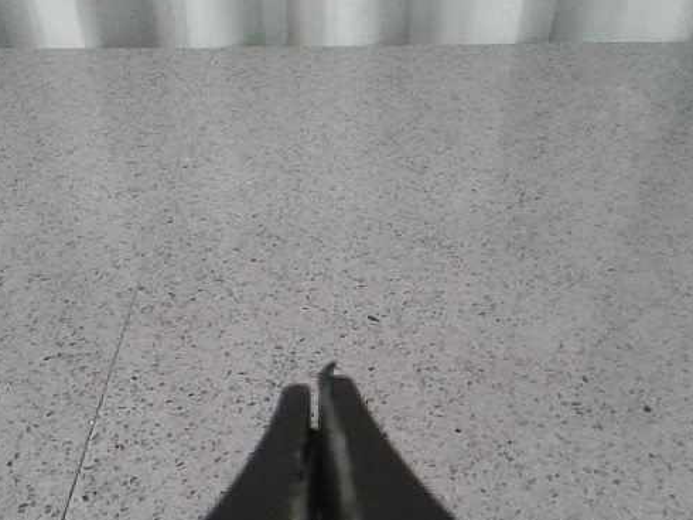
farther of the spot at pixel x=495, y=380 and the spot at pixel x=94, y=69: spot at pixel x=94, y=69
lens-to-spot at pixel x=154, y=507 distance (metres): 0.27
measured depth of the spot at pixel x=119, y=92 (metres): 0.55
